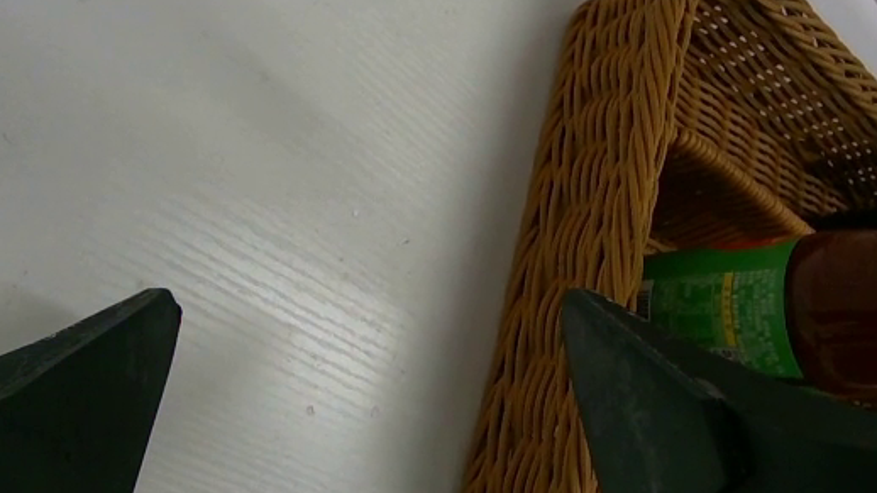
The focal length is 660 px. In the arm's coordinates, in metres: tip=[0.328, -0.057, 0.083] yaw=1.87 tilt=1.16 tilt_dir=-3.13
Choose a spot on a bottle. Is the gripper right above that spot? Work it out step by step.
Bottle: pixel (833, 310)
Going straight down, the gripper lands at: (249, 320)
Error right in the picture ≈ 0.140 m
Error up in the picture ≈ 0.001 m
Picture right, in the arm's axes = (cos(yaw), sin(yaw)) = (cos(1.87), sin(1.87)) = (-0.295, 0.956)
Picture up, in the arm's axes = (-sin(yaw), cos(yaw)) = (-0.956, -0.295)
Move = error right × picture right + error up × picture up = 0.140 × (-0.295, 0.956) + 0.001 × (-0.956, -0.295) = (-0.042, 0.134) m
Goal = tip + move = (0.328, -0.057) + (-0.042, 0.134) = (0.286, 0.077) m
Distance to move = √((-0.042)² + 0.134²) = 0.140 m
Lined up (within 0.02 m)? 0.140 ≥ 0.02, so no
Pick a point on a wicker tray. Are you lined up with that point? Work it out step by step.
Wicker tray: pixel (713, 119)
Going straight down, the gripper lands at: (249, 320)
Error right in the picture ≈ 0.240 m
Error up in the picture ≈ 0.108 m
Picture right, in the arm's axes = (cos(yaw), sin(yaw)) = (cos(1.87), sin(1.87)) = (-0.295, 0.956)
Picture up, in the arm's axes = (-sin(yaw), cos(yaw)) = (-0.956, -0.295)
Move = error right × picture right + error up × picture up = 0.240 × (-0.295, 0.956) + 0.108 × (-0.956, -0.295) = (-0.174, 0.198) m
Goal = tip + move = (0.328, -0.057) + (-0.174, 0.198) = (0.154, 0.141) m
Distance to move = √((-0.174)² + 0.198²) = 0.264 m
Lined up (within 0.02 m)? 0.264 ≥ 0.02, so no
